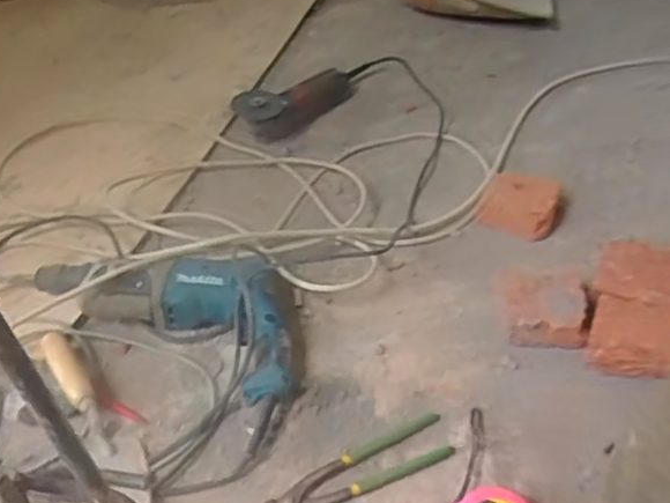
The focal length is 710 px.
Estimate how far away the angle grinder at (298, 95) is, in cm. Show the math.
Edge pixels: (235, 114), (350, 83)
Real size ~ 22.0 cm
Size in the image = sqrt((350 - 235)**2 + (114 - 83)**2) = 119 px
Distance = focal length * real size / size in the image = 710 * 22.0 / 119 = 131.3 cm
